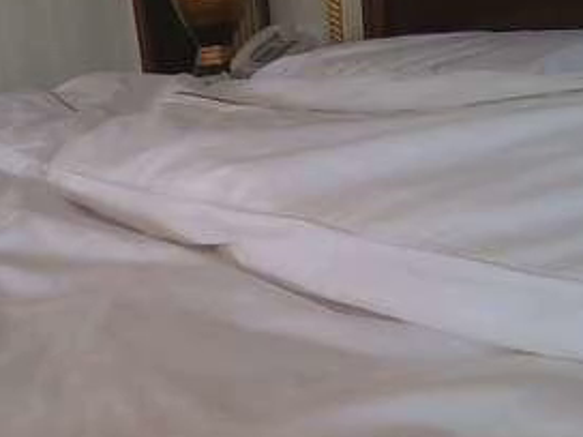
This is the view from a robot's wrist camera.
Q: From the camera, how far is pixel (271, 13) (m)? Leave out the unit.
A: 2.520
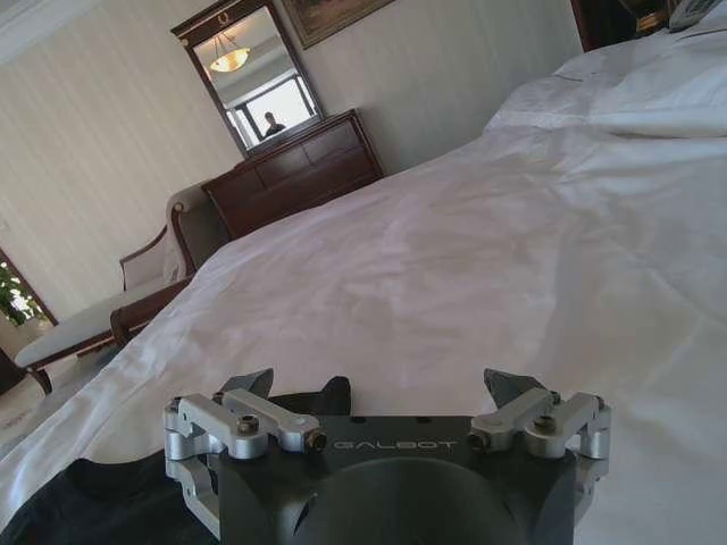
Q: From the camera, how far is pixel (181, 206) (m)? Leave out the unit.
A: 2.782
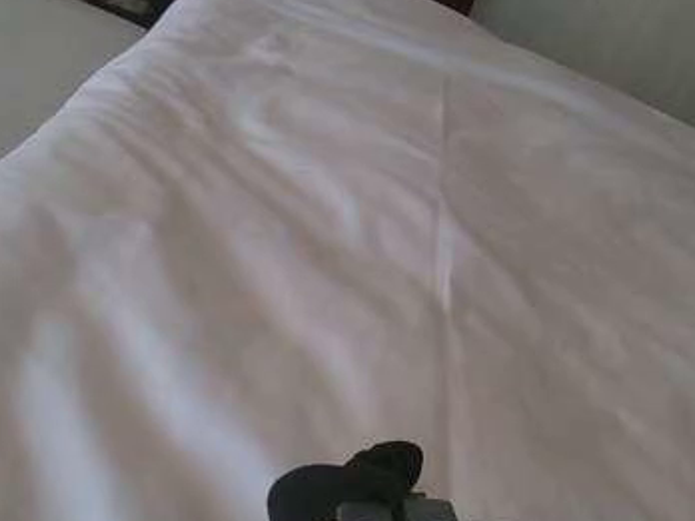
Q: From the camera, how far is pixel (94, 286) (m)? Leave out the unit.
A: 0.400
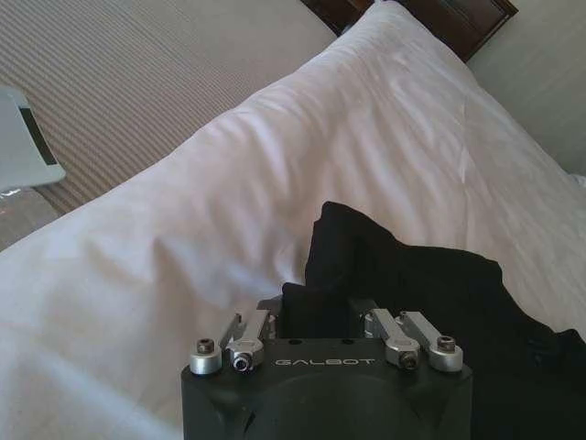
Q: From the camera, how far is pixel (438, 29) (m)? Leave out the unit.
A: 2.454
